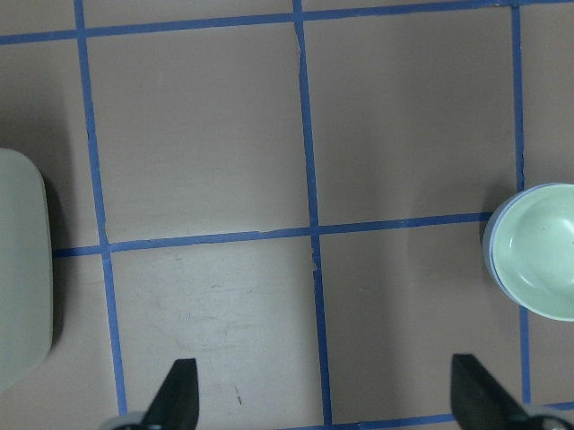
[INFO] lens-to-pixel (x=230, y=61) distance (millimetres): 464
[INFO] pixel (x=395, y=269) depth (millimetres): 485
[INFO] pixel (x=427, y=167) camera range (millimetres): 477
[INFO] measured depth of pixel (x=20, y=115) (millimetres): 464
[INFO] camera-to-pixel (x=560, y=412) distance (millimetres): 502
[INFO] distance from camera to pixel (x=517, y=130) (millimetres): 477
[INFO] pixel (x=526, y=325) camera depth (millimetres): 494
[INFO] pixel (x=517, y=130) → pixel (x=230, y=61) length (millimetres): 335
